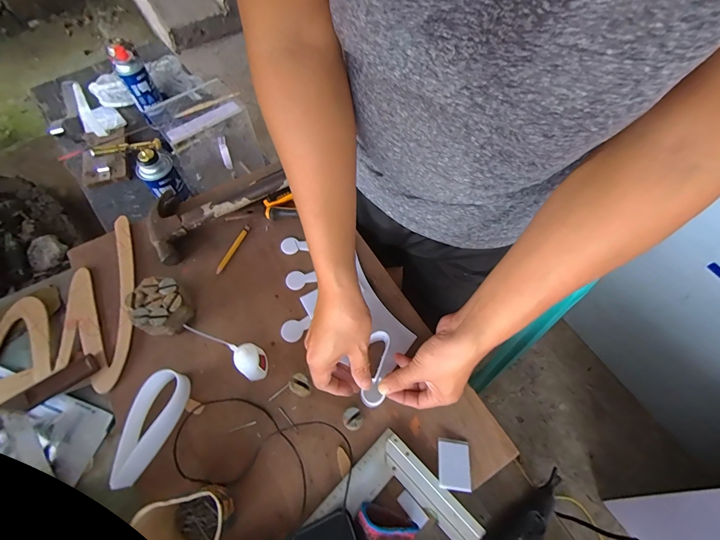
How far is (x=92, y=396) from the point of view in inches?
18.62

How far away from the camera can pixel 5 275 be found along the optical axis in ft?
3.787

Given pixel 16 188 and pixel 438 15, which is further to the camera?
pixel 16 188

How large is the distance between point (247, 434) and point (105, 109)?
0.969 m

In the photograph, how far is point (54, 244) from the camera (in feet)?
4.025

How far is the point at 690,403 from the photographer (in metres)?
1.012

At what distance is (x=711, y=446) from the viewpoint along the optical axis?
3.054ft

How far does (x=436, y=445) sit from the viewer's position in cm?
43.3

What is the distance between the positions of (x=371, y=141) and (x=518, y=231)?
0.764ft

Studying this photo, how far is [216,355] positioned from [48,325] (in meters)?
0.259

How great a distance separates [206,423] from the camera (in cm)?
44.2

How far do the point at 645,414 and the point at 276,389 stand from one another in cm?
125.1

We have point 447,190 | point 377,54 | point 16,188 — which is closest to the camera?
point 377,54

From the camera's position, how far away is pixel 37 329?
49.5 cm

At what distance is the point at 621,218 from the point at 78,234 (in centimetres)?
160.5

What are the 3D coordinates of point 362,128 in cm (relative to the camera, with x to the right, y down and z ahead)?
(0.3, -15.3, 36.9)

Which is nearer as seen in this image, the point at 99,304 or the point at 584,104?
the point at 584,104

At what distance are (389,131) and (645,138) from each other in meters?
0.206

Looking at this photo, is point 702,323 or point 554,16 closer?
point 554,16

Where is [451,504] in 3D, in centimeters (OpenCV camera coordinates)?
(10.6, 27.3, 39.6)

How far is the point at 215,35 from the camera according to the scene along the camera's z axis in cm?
202.6

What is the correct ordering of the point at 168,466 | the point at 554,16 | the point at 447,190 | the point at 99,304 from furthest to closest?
the point at 99,304
the point at 168,466
the point at 447,190
the point at 554,16

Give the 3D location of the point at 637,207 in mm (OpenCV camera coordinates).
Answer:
(215, -49, 265)
